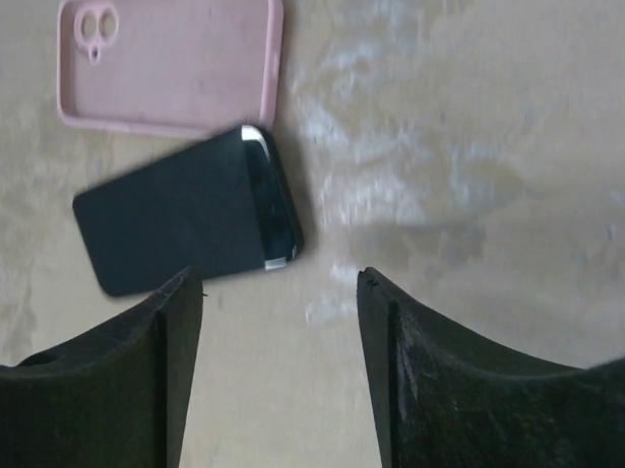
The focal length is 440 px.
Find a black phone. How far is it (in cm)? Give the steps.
Position in the image: (196, 211)
Edges: (167, 156), (207, 278)
Span in the image = √((207 − 167)² + (278 − 156)²) = 128 px
True span ≈ 6.8 cm
Depth = focal length × true span ÷ span in the image = 440 × 6.8 ÷ 128 = 23.4 cm
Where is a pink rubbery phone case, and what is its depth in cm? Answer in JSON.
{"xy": [170, 72], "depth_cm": 24.1}
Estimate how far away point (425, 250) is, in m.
0.19
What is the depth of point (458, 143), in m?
0.18
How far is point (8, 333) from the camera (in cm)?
34.1
